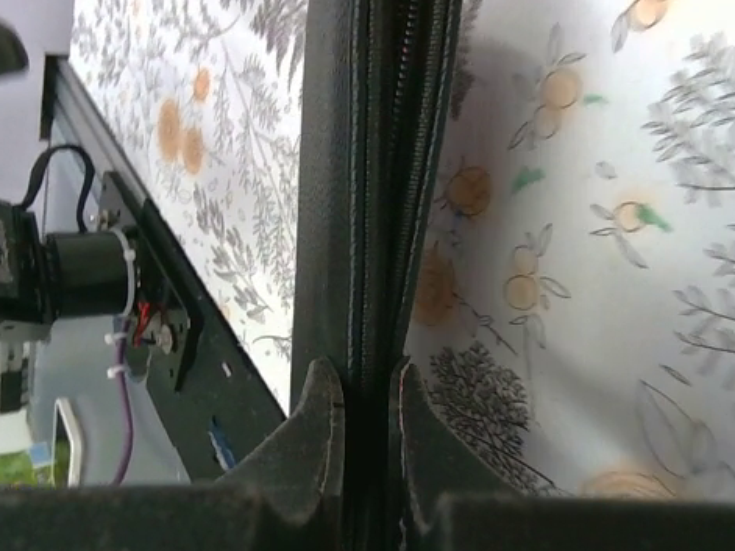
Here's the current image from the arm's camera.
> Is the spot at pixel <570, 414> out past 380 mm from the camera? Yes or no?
No.
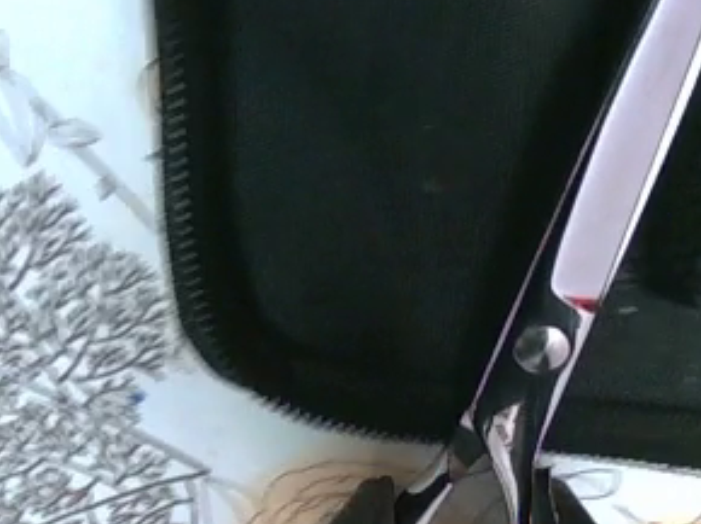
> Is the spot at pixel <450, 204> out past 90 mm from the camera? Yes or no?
Yes.
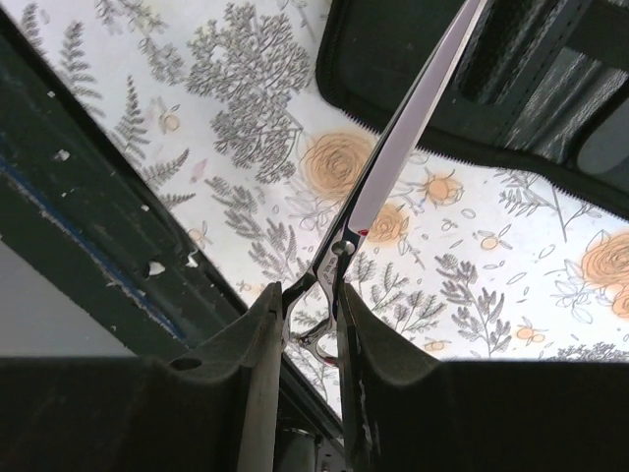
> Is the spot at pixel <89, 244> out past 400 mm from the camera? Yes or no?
No.
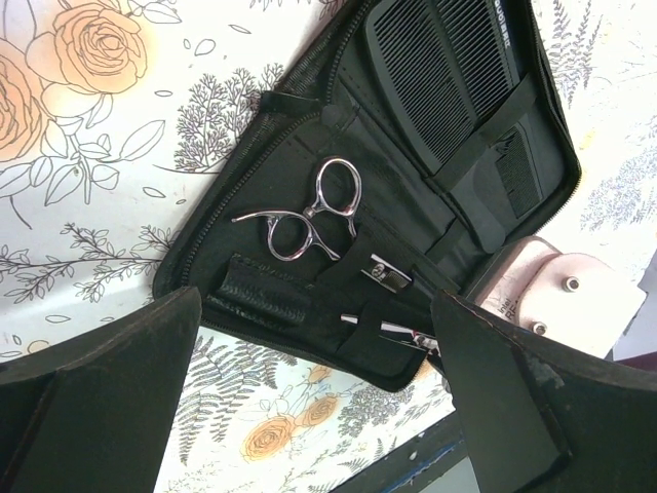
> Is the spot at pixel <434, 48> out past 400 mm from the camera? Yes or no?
No.
